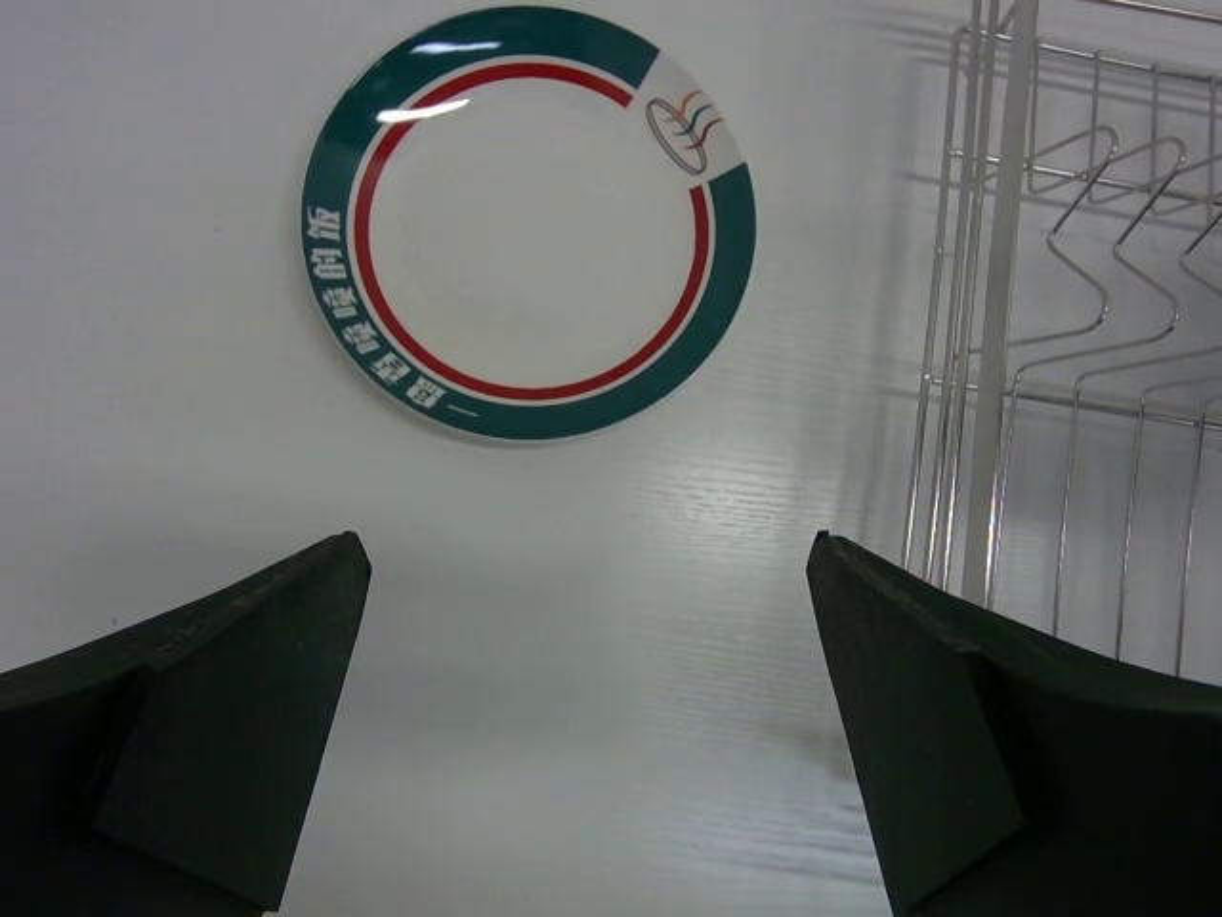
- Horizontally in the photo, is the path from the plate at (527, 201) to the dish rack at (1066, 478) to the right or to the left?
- right
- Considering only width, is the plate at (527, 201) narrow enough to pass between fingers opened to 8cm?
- no
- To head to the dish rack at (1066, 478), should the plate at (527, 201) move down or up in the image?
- down
